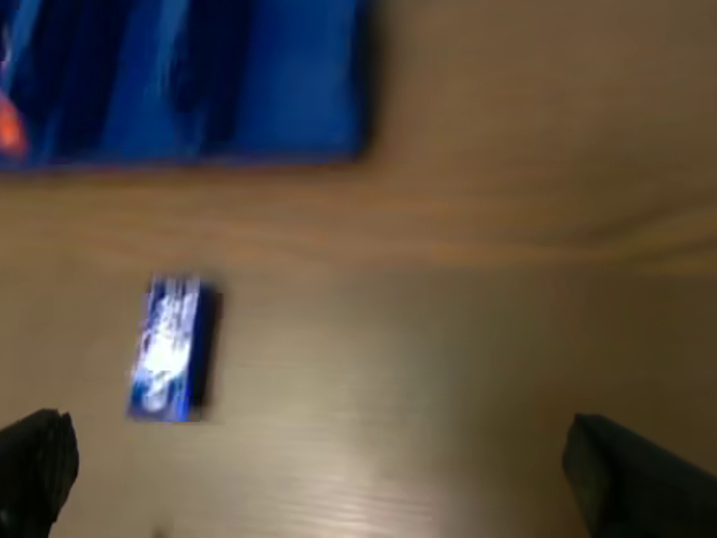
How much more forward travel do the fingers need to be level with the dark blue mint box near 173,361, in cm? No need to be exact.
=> Close to 15 cm.
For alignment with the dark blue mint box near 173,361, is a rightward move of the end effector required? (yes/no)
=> no
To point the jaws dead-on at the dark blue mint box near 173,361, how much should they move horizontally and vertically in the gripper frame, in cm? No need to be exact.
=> The gripper should go 9 cm to the left and 11 cm down.
